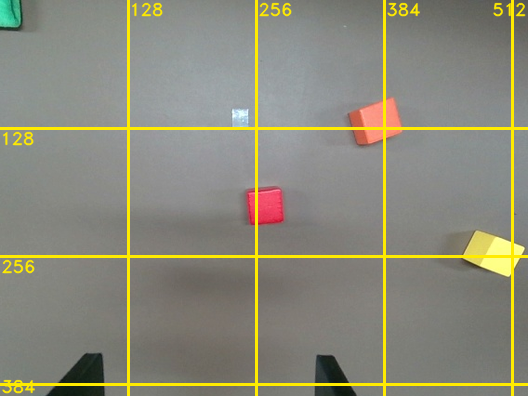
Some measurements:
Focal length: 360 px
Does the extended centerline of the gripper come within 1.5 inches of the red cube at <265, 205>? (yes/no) No.
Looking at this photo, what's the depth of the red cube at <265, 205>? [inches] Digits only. 20.5
